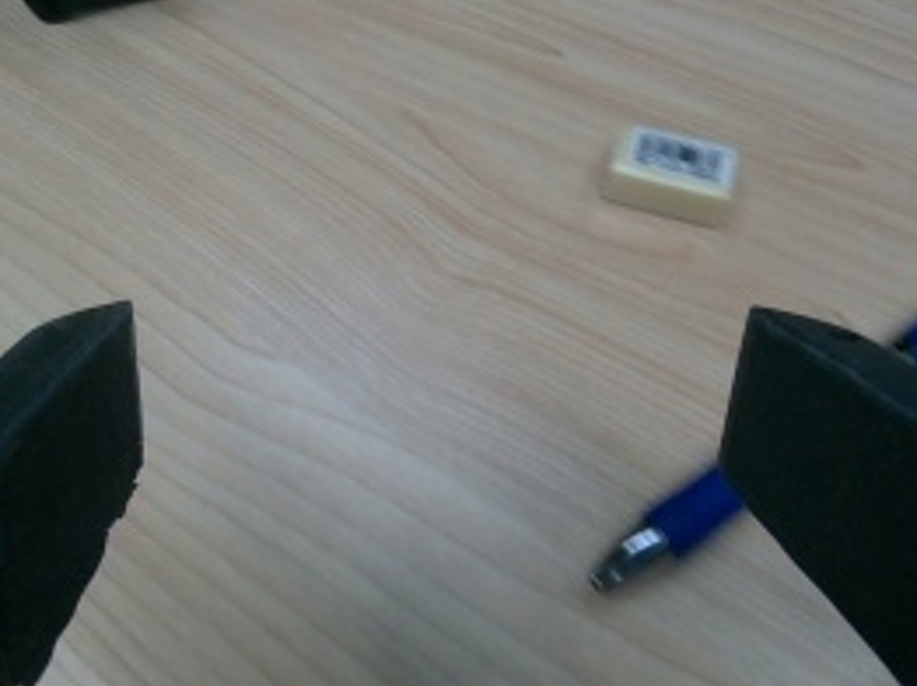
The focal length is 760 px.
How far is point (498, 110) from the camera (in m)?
0.24
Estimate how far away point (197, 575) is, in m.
0.16
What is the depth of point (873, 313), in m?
0.19
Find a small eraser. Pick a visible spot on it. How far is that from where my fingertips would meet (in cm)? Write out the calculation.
Where the fingertips would meet: pixel (416, 358), depth ≈ 11.2 cm
Small eraser: pixel (673, 173), depth ≈ 20.6 cm
Ahead = object depth - fingertip depth = 20.6 - 11.2 = 9.4 cm
Right of the fingertips ≈ 7.7 cm
Down from the fingertips ≈ -4.5 cm
Distance = √(ahead² + right² + down²) = √(9.4² + 7.7² + (-4.5)²) = 13.0 cm
